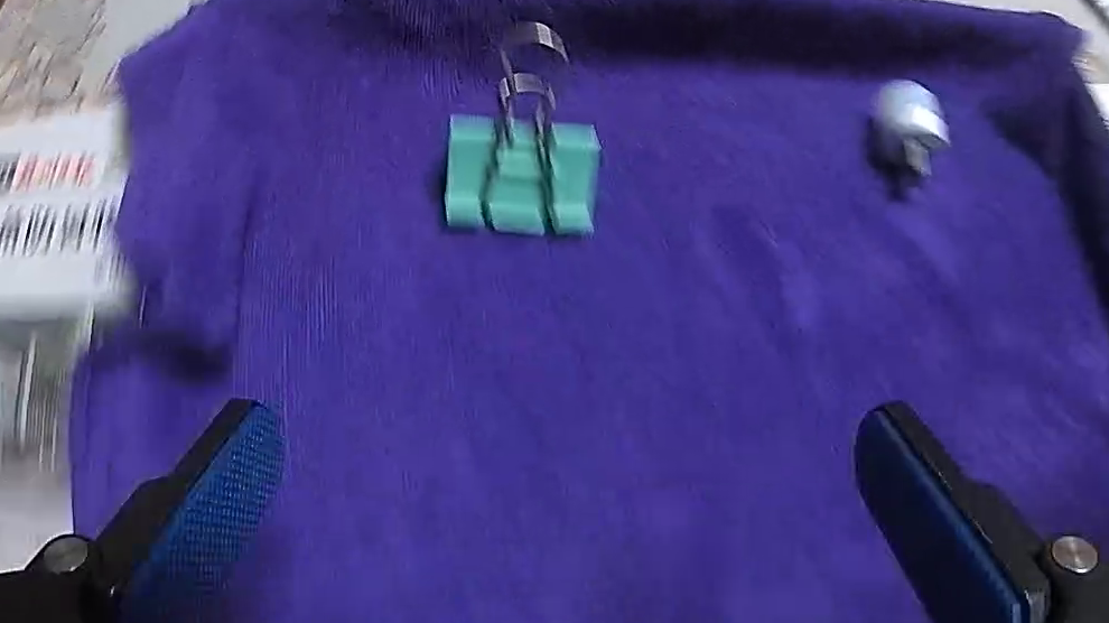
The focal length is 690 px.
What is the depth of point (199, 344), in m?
0.141
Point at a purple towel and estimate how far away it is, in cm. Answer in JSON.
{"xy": [570, 527], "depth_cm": 15.2}
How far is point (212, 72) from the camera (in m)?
0.174
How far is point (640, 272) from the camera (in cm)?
18.8
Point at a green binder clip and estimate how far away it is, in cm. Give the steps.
Position in the image: (527, 177)
Opposite edges: (451, 122), (595, 134)
Size in pixels = √((595 − 451)² + (134 − 122)²) = 144 px
Actual size ≈ 3.9 cm
Depth = focal length × actual size ÷ size in pixels = 690 × 3.9 ÷ 144 = 18.7 cm
